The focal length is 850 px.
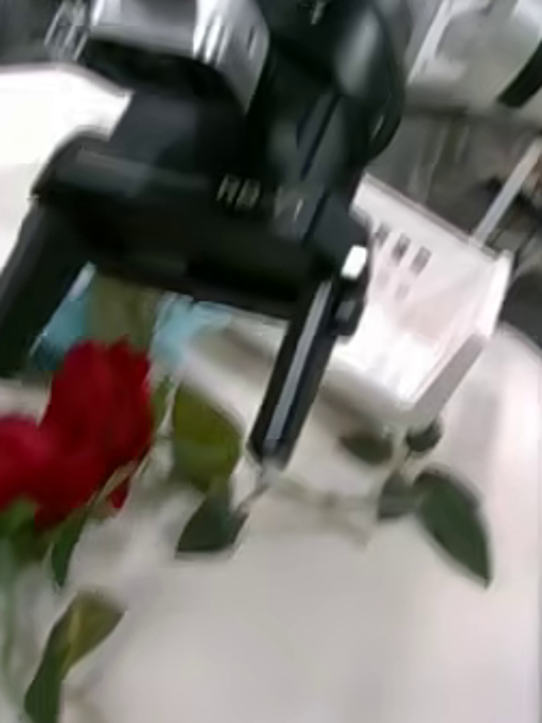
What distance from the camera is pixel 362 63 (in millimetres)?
288

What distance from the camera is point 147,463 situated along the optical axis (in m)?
0.535

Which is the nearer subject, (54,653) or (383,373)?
(54,653)

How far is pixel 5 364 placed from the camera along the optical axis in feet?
0.958

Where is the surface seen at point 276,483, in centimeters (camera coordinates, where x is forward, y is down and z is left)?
(58.5, 8.2, -0.5)

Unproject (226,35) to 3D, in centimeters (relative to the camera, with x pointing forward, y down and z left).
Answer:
(21.5, -8.5, 1.1)

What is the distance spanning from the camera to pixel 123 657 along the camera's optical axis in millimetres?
421

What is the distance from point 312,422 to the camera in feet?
2.190

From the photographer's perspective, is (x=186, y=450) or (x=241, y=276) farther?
(x=186, y=450)

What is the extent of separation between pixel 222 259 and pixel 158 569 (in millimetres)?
239

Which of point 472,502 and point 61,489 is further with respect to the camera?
point 472,502

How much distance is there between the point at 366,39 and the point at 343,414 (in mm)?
436

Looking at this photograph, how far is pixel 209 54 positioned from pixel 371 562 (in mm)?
415

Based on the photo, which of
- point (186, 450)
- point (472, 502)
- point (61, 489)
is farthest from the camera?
point (472, 502)

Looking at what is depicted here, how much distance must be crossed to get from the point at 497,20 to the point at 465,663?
1.231 ft

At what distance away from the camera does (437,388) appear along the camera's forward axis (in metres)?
0.654

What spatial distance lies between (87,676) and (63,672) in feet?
0.250

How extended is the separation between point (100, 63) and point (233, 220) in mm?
61

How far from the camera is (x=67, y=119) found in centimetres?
95.0

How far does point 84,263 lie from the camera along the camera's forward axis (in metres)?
0.307

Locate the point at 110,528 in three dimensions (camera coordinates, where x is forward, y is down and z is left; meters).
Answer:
(0.484, 0.091, 0.087)

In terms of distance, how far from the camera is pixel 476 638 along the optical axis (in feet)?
1.790

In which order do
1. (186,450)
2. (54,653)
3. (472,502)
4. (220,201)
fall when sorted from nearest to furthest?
(220,201) → (54,653) → (186,450) → (472,502)
